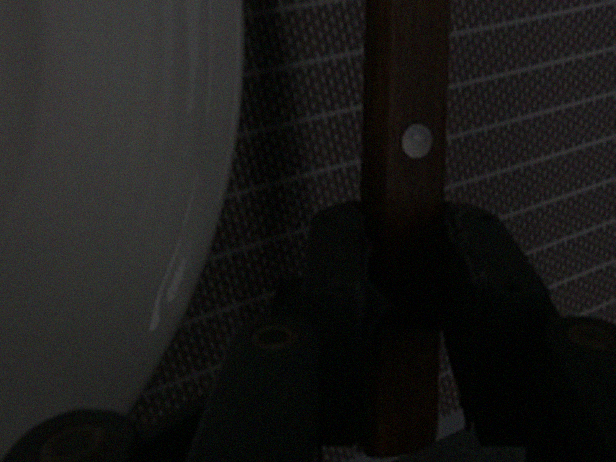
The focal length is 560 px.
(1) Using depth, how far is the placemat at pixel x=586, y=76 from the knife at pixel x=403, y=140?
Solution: approximately 9.8 centimeters
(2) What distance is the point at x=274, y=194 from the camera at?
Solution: approximately 13.3 centimeters
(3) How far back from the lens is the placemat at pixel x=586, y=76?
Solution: approximately 15.4 centimeters
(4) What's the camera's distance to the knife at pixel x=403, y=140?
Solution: approximately 8.7 centimeters
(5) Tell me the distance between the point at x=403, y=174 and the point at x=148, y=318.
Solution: approximately 4.7 centimeters
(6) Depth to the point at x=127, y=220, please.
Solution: approximately 9.3 centimeters
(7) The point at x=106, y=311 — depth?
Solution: approximately 9.3 centimeters
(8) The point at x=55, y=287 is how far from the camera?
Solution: approximately 9.3 centimeters
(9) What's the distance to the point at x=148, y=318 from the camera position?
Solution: approximately 9.3 centimeters
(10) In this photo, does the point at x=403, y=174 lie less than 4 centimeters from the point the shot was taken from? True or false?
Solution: false
